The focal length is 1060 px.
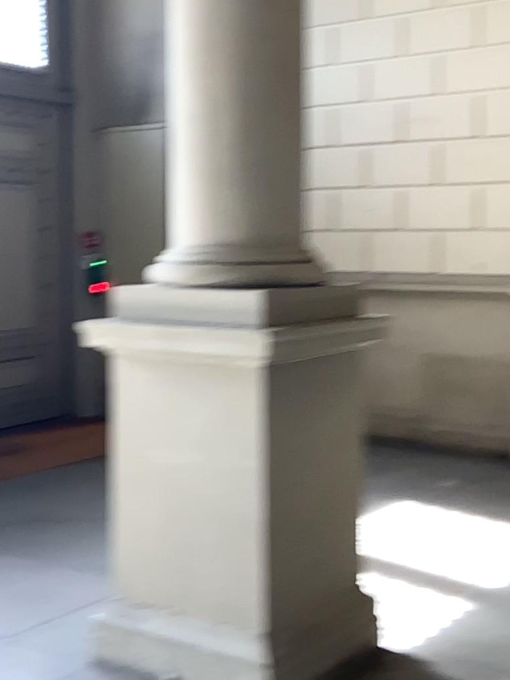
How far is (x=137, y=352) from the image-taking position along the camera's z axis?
4.01 meters

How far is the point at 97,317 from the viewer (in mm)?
4091

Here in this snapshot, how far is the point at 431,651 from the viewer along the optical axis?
4247mm

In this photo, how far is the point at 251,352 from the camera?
3740mm

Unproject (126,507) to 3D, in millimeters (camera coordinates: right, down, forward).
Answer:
(-490, 635, 4137)

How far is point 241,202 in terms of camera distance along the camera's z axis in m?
3.91

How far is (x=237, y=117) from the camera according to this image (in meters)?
3.87

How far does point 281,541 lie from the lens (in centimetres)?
391

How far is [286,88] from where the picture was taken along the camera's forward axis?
389 cm

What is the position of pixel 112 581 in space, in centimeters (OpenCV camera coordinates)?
(-56, 94, 424)

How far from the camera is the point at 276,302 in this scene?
3790 mm
